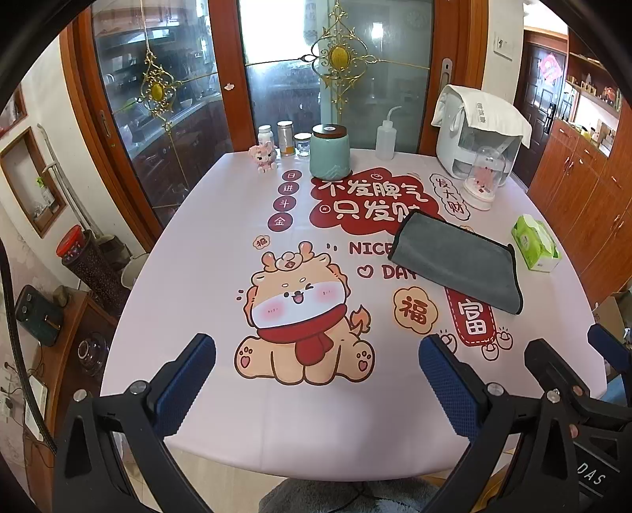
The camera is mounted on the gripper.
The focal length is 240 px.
Tell me how far it is between point <298, 407> and point <282, 274>. Give it in inches. Tell me briefly.
Answer: Looks like 9.3 in.
What's the distance from my viewpoint to point <283, 299>? Give it in inches. Tell me briefly.
Answer: I'd say 16.1 in.
What is the Euclidean distance between point <176, 325> and point <394, 73>? Give it in inches. Tell me briefly.
Answer: ~35.9 in
Point <283, 299> is how far from point <149, 350>? Give it in inches. Tell me briefly.
Answer: They're about 10.7 in apart.
